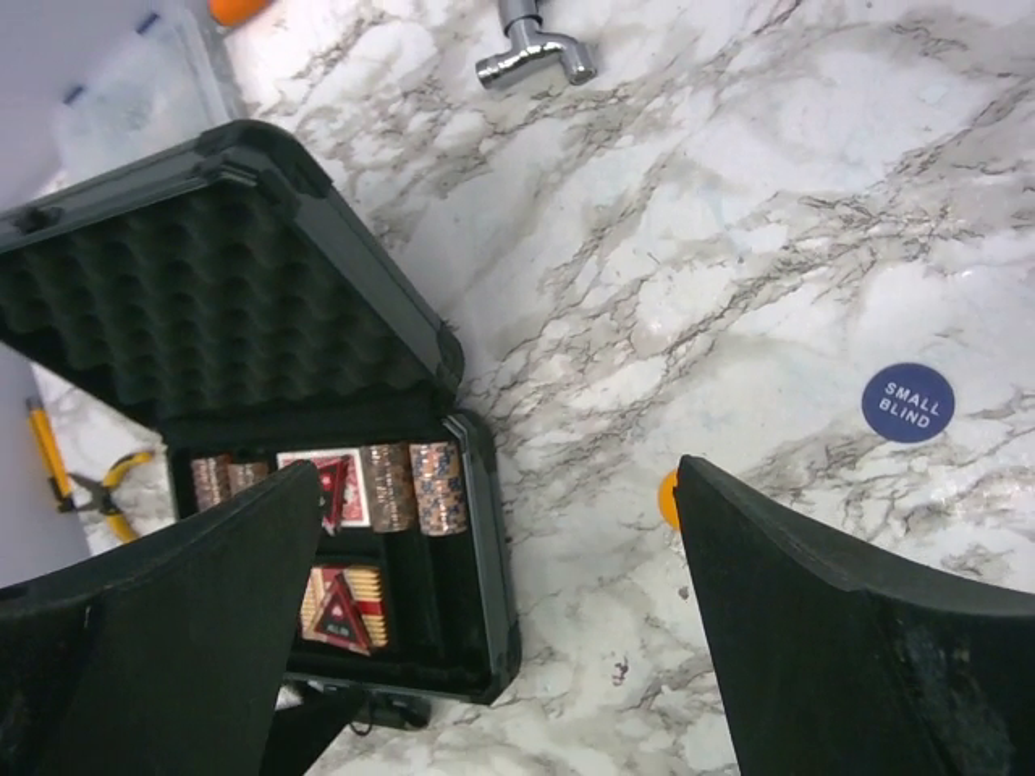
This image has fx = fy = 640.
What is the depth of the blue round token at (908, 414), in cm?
37.7
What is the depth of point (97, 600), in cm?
7.2
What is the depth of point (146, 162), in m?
0.336
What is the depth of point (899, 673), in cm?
6.0
